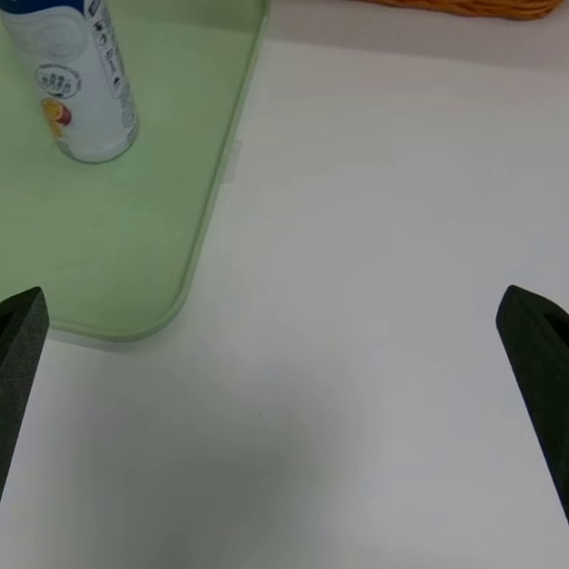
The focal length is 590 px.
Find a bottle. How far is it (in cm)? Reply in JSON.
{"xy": [63, 35], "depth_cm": 26.2}
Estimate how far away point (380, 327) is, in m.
0.30
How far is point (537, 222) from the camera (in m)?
0.32
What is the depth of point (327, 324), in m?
0.30
